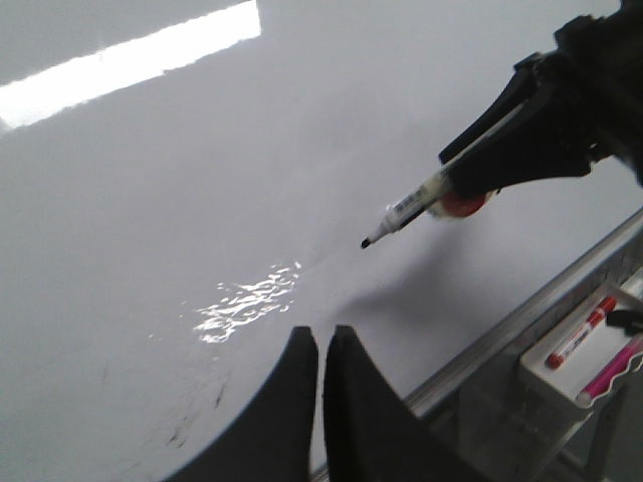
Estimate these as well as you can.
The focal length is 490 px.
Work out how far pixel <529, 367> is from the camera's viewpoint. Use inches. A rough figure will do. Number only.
22

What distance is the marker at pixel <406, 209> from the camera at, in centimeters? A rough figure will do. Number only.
30

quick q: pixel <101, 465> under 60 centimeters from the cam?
Yes

